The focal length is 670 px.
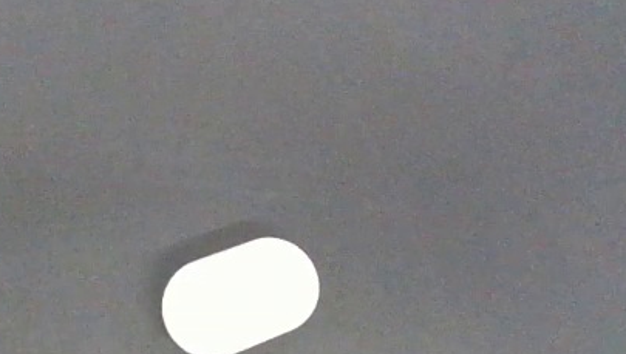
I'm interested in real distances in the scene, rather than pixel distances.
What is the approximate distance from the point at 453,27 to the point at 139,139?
7.46 inches

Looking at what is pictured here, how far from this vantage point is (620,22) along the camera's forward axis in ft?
1.437

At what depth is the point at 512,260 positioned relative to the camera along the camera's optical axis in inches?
13.49

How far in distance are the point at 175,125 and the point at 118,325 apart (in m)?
0.097

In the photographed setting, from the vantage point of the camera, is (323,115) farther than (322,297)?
Yes

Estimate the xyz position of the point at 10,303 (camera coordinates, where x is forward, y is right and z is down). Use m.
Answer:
(0.251, -0.121, 0.050)

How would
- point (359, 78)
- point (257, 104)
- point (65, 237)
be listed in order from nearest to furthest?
point (65, 237) → point (257, 104) → point (359, 78)

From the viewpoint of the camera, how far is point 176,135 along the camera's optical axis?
0.307m

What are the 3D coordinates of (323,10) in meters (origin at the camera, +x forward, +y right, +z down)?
(0.365, 0.004, -0.086)

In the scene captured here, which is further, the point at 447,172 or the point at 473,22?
the point at 473,22

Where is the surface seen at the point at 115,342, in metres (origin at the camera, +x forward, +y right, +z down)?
(0.260, -0.080, 0.067)

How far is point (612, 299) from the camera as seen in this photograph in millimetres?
354

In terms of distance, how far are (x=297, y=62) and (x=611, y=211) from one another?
0.183 metres

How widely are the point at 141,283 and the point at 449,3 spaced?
236mm

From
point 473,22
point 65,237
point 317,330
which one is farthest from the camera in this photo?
point 473,22

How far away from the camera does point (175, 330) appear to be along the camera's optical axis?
0.880ft

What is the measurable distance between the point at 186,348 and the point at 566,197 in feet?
0.710

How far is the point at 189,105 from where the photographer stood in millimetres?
315

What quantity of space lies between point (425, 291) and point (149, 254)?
0.129 m

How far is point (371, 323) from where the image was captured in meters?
0.303

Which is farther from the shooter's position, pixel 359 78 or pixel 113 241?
pixel 359 78

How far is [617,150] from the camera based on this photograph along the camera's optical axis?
0.396 m

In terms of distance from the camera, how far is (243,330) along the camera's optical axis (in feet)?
0.913
